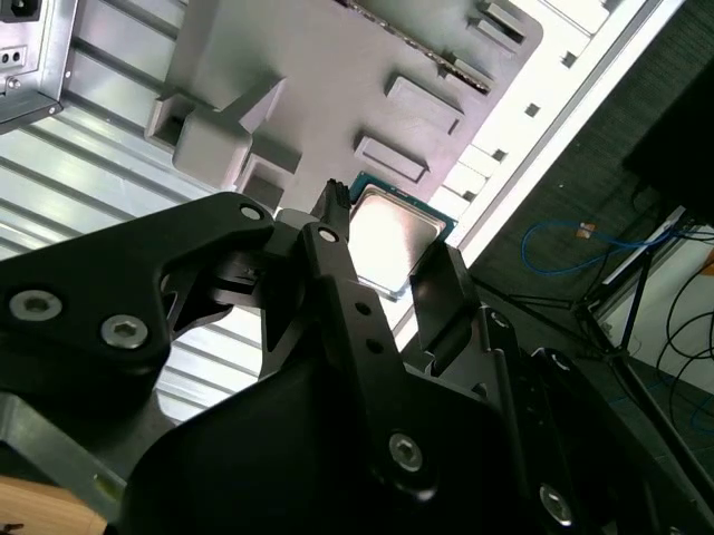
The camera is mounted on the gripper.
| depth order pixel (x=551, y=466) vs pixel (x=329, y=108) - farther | pixel (x=329, y=108) |
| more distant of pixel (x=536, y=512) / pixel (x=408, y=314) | pixel (x=408, y=314) |
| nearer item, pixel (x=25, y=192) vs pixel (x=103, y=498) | pixel (x=103, y=498) |
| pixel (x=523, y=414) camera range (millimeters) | 85 |
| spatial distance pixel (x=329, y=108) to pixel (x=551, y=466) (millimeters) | 294 |
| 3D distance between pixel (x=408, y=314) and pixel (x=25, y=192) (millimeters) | 355 |
